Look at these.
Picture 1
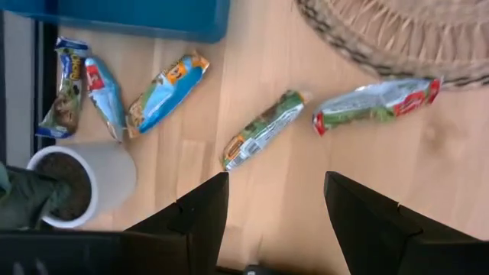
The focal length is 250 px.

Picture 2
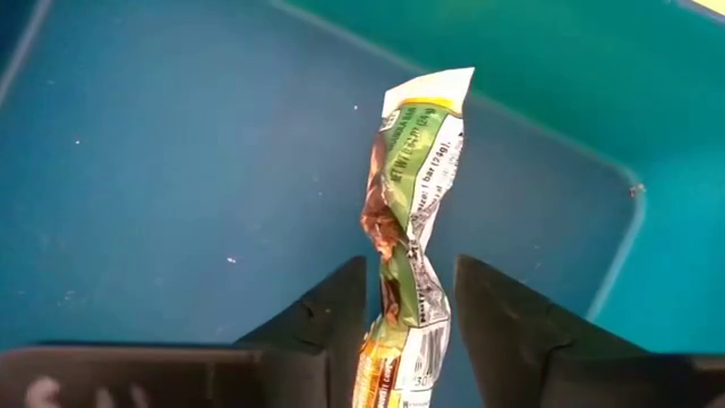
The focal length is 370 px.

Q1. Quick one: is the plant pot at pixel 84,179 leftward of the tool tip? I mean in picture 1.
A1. yes

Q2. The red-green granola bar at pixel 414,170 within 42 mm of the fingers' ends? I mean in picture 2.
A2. yes

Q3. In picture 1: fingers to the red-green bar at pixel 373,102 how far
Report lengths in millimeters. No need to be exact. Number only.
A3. 206

